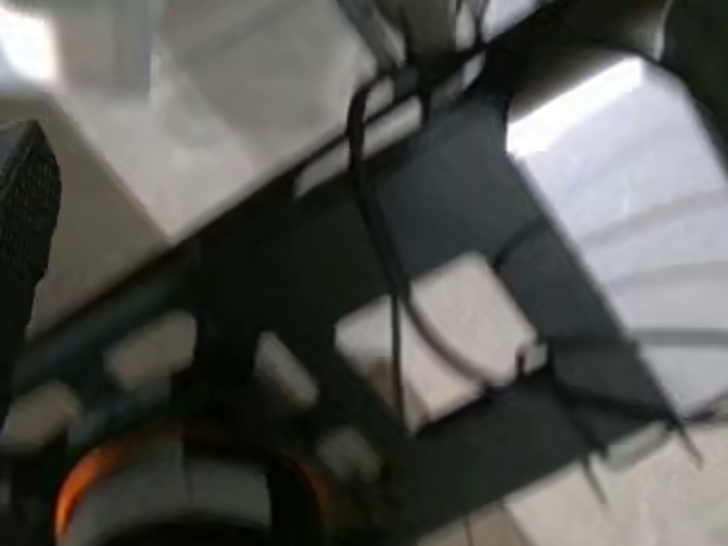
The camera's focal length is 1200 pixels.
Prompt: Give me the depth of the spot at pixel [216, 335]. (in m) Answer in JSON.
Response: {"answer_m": 0.383}

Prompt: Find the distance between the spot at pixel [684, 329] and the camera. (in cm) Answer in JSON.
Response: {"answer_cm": 38.4}

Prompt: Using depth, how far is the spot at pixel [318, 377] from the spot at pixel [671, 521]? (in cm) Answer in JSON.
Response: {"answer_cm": 143.6}

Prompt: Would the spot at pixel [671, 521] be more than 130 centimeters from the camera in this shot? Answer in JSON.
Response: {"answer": true}

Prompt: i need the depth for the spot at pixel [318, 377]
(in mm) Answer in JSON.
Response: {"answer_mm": 396}

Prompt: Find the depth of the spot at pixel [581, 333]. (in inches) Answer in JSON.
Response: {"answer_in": 15.2}

